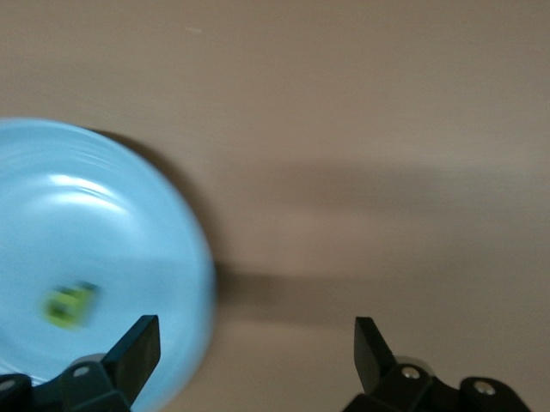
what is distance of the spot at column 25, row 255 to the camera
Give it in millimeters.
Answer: 216 millimeters
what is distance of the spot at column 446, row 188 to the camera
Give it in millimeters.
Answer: 220 millimeters
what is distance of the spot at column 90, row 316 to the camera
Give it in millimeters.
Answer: 221 millimeters
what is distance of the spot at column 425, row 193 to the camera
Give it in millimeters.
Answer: 221 millimeters
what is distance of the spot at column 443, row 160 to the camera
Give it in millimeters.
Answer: 218 millimeters
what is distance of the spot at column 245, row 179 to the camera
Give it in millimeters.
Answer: 217 millimeters
